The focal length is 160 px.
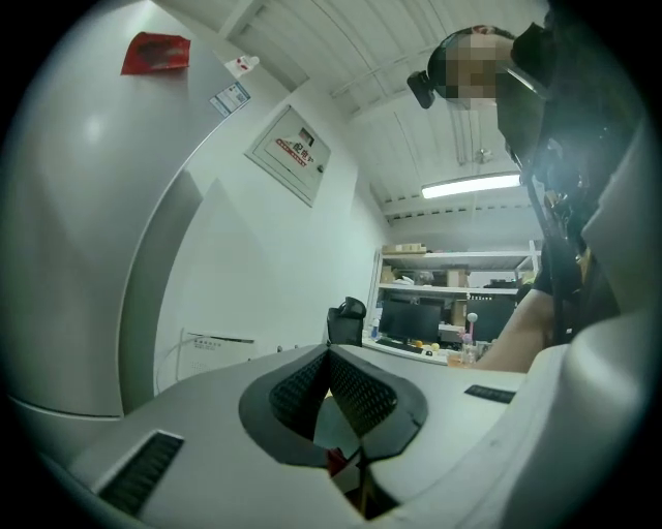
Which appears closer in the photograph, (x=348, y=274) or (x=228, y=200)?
(x=228, y=200)

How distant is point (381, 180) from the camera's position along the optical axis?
6.605ft

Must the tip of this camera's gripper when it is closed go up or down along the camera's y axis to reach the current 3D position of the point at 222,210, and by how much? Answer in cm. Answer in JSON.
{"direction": "up", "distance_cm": 27.5}

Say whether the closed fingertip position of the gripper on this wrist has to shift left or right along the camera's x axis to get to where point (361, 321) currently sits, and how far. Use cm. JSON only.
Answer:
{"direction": "right", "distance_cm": 27.3}

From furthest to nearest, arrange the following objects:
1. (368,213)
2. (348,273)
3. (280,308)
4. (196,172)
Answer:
1. (368,213)
2. (348,273)
3. (280,308)
4. (196,172)

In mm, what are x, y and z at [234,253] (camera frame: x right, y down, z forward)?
(-384, -52, 568)

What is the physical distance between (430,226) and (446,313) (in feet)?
4.696

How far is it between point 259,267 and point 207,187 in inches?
15.31

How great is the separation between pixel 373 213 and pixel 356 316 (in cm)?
154.3

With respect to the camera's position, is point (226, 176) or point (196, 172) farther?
point (226, 176)

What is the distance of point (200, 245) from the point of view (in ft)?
1.530

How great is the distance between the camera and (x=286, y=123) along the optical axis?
2.316 feet

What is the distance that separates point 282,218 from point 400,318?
1.452 m

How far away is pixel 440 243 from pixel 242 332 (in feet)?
9.967

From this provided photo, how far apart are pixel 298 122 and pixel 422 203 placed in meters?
2.073

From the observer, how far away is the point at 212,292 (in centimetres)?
50.0

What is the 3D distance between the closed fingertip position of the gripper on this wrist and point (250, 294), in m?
0.623

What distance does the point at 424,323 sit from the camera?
1.358 meters

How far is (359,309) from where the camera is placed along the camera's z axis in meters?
1.268

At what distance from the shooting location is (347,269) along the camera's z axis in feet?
5.200

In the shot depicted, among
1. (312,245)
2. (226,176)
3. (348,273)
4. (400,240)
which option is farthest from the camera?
(400,240)

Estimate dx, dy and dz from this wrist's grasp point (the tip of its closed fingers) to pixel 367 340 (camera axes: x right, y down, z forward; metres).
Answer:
(0.353, 0.664, 1.306)

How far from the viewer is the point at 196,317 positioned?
1.469 feet

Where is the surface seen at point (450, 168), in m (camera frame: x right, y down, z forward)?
(1.502, -1.228, 1.486)

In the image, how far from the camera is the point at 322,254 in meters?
0.976

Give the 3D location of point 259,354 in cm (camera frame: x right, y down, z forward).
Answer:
(-33.0, 41.0, 63.4)
